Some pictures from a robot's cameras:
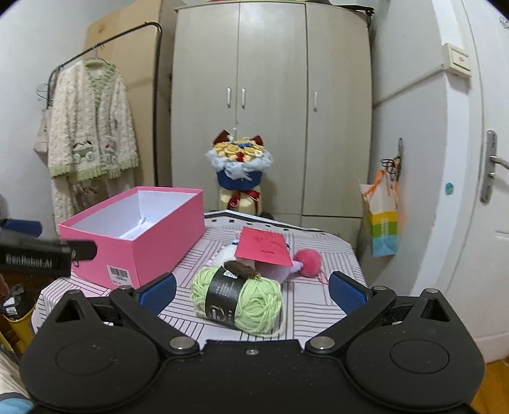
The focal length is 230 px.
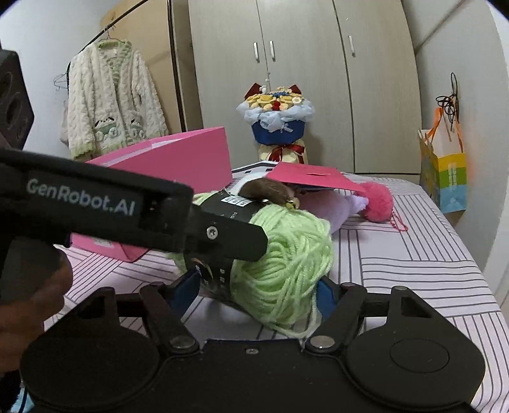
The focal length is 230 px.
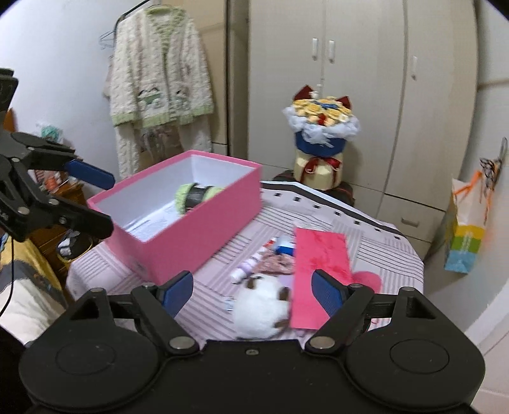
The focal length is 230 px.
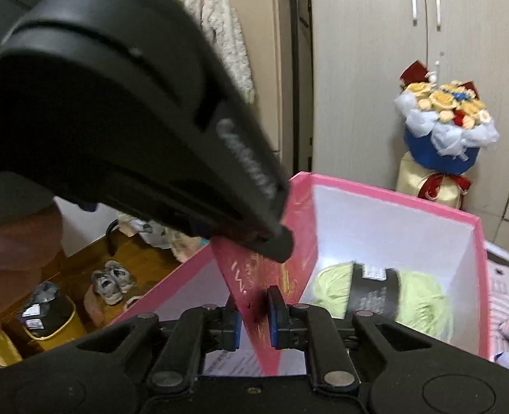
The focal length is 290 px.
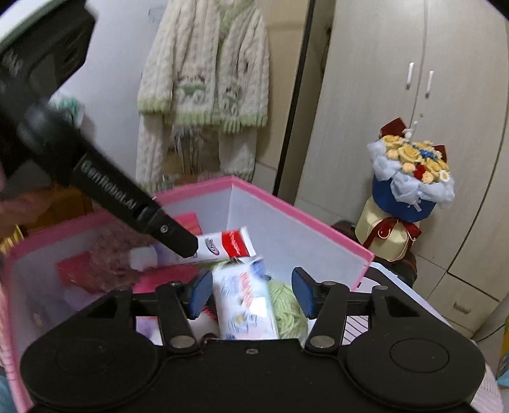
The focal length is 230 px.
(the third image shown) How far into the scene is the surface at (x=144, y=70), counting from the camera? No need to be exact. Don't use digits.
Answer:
Eight hundred sixty millimetres
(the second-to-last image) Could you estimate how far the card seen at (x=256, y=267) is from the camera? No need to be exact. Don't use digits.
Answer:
One hundred thirty-three millimetres
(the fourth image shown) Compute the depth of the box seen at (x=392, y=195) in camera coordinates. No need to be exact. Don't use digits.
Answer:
Two hundred seventy-five millimetres
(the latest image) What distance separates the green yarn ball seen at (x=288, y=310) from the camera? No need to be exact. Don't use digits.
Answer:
One hundred eighty-eight millimetres
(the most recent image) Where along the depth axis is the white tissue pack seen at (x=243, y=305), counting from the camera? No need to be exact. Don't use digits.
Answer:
One hundred sixty-eight millimetres
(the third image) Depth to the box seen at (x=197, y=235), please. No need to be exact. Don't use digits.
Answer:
Three hundred fifty-eight millimetres
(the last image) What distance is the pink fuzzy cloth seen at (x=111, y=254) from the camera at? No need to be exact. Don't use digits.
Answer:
One hundred eighty-four millimetres
